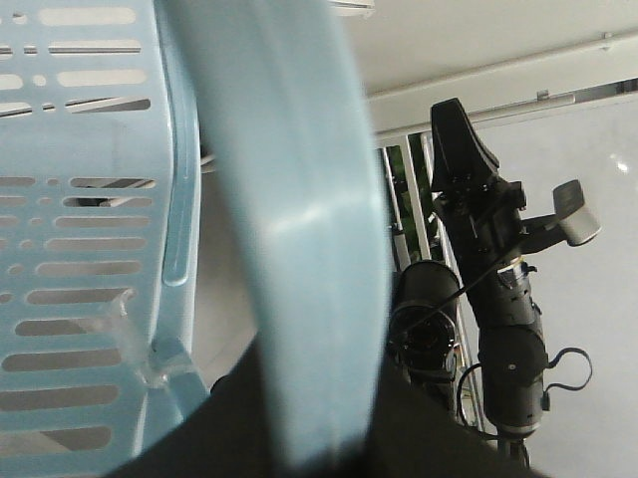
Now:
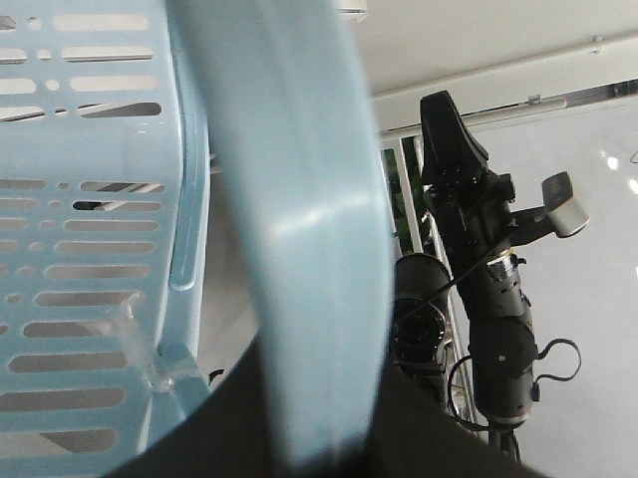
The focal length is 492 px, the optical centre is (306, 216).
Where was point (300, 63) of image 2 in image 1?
moved
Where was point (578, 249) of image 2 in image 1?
[587, 248]
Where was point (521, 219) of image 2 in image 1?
moved
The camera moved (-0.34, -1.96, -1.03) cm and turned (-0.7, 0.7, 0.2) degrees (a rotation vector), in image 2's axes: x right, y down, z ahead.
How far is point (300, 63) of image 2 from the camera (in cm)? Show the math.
Same point in image 1: it moved, so can't triangulate
Depth ≈ 5.7 cm
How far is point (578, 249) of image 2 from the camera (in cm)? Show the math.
Same point in image 1: (587, 248)
Lens distortion: small
With the camera's turn undone = (587, 248) rotated by (0.7, -0.7, -0.2) degrees = (579, 241)
Shift in y = 241 − 249 = -8 px, too small to triangulate
Depth ≈ 112.4 cm
